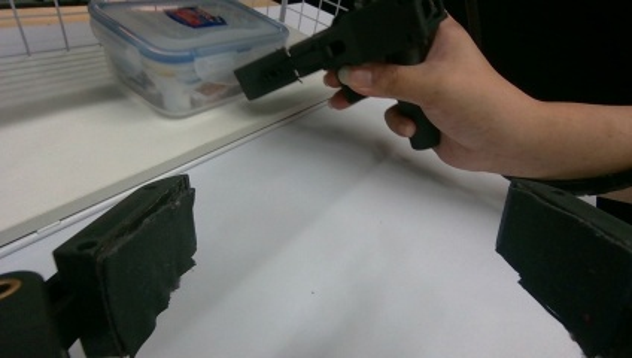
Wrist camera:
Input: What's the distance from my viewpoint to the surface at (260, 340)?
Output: 0.148m
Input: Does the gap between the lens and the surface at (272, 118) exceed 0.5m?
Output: No
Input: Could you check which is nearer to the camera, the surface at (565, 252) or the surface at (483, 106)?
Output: The surface at (565, 252)
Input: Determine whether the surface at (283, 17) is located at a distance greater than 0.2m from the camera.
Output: Yes
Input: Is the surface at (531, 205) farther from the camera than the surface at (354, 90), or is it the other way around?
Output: The surface at (354, 90)
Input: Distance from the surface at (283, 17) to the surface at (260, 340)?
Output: 0.402m
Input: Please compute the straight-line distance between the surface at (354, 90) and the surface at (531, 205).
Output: 0.150m
